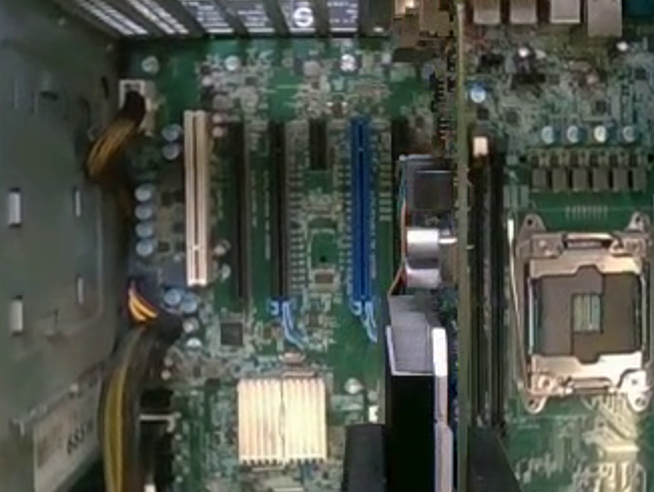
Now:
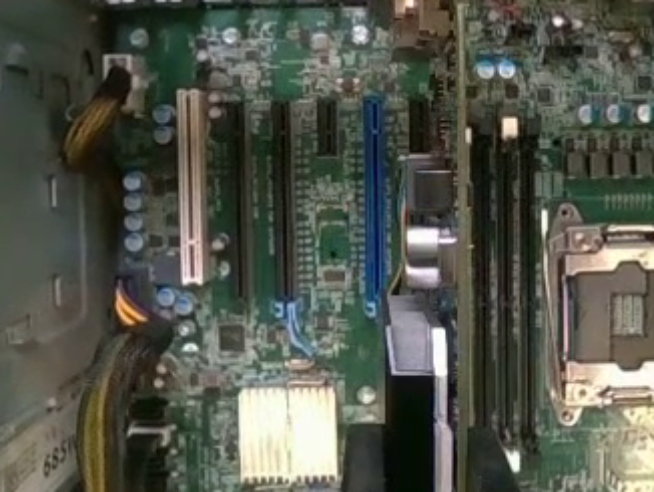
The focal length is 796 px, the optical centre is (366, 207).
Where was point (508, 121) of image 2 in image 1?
[479, 140]
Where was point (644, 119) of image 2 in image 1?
[601, 139]
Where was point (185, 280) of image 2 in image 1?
[190, 281]
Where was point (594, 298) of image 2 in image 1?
[556, 298]
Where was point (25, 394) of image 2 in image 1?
[54, 379]
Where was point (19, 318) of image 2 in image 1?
[49, 312]
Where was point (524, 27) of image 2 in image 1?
[494, 57]
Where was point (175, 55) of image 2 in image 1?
[182, 80]
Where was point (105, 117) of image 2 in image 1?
[124, 136]
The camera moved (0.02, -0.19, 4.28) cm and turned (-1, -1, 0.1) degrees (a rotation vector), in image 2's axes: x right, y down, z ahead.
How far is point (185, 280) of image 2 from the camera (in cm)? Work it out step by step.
Same point in image 1: (190, 281)
Lens distortion: small
With the camera's turn undone = (190, 281) rotated by (1, 1, -0.1) degrees = (205, 267)
Disparity in x = 205 - 185 = 20 px
Pixels from centre = 205 - 366 = -161 px
Depth = (focal length * move right - pixels from centre * move ahead) / disparity = (796 * 0.02 - (-161) * 4.28) / 20 = (15.92 - (-689.08)) / 20 = 705 / 20 = 35.2 cm
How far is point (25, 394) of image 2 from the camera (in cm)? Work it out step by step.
Same point in image 1: (54, 379)
Lens distortion: small
With the camera's turn undone = (54, 379) rotated by (1, 1, -0.1) degrees = (71, 364)
Disparity in x = 71 - 25 = 46 px
Pixels from centre = 71 - 366 = -295 px
Depth = (focal length * move right - pixels from centre * move ahead) / disparity = (796 * 0.02 - (-295) * 4.28) / 46 = (15.92 - (-1262.6)) / 46 = 1278.52 / 46 = 27.8 cm
